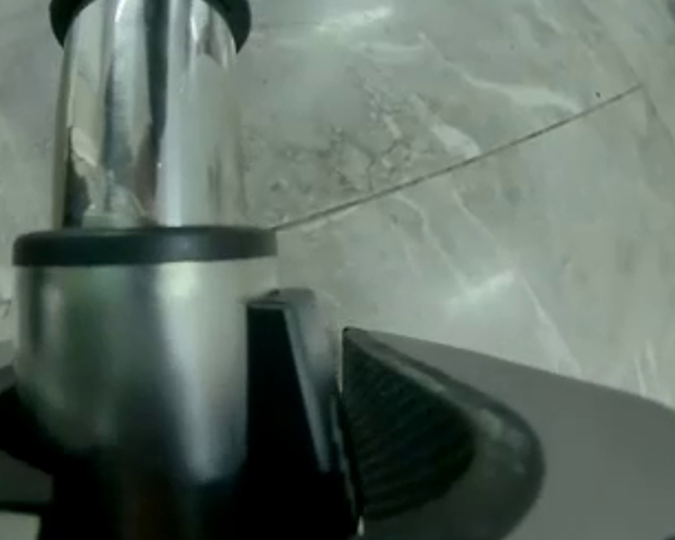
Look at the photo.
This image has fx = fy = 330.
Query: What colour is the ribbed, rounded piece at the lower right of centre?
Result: Black or very dark grey.
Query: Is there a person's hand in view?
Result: No, none is visible.
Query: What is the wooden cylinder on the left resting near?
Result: The cylinder on the left is shiny metal, not wooden, and it is near a dark ribbed piece.
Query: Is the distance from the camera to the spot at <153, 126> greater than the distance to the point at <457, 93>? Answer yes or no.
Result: No.
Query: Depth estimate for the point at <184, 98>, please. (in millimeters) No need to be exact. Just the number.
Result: 64
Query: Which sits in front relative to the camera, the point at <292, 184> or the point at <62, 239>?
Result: point at <62, 239>
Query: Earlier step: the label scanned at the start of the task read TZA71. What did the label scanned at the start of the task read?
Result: TZA71
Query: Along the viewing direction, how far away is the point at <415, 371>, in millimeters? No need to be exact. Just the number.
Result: 97
